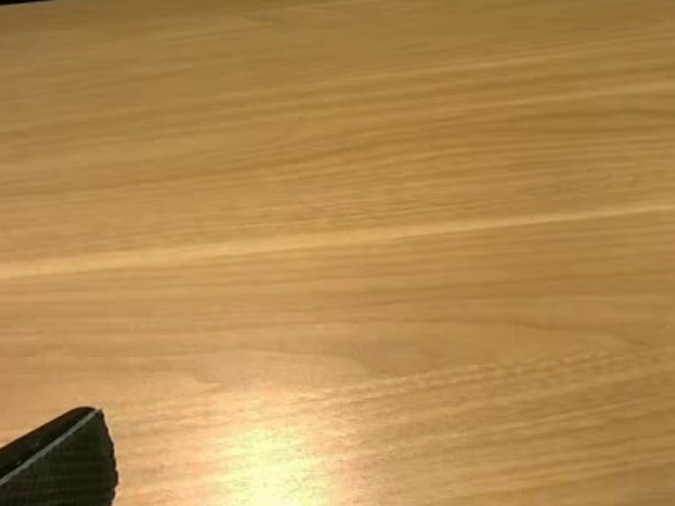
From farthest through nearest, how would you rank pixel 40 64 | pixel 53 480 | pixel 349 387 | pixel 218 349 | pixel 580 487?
pixel 40 64 → pixel 218 349 → pixel 349 387 → pixel 580 487 → pixel 53 480

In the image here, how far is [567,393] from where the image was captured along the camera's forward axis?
0.236 meters

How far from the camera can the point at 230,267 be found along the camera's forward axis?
0.313 meters

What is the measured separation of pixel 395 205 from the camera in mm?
327

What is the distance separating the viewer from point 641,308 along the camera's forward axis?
0.845 ft

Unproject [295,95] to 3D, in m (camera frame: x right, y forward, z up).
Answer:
(-0.026, 0.421, 0.103)

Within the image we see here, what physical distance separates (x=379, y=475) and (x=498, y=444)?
0.044m

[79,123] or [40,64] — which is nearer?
[79,123]

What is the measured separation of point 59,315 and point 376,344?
148 mm

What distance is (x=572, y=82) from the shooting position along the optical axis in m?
0.388

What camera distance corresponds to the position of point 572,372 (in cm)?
24.2

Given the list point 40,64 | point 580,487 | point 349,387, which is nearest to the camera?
point 580,487

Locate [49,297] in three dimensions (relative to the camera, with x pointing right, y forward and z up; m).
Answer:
(-0.133, 0.317, -0.020)

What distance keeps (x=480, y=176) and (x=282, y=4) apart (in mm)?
282

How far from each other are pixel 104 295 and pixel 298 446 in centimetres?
12.9

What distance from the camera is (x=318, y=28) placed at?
0.488 meters

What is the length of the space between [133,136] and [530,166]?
243 mm

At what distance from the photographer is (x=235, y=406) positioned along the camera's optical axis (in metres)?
0.257

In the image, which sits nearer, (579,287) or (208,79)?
(579,287)

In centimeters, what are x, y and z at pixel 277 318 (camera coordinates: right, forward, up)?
(-2.5, 28.5, -2.8)

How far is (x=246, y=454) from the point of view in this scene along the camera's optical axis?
24.1 centimetres

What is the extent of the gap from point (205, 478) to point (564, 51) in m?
0.346
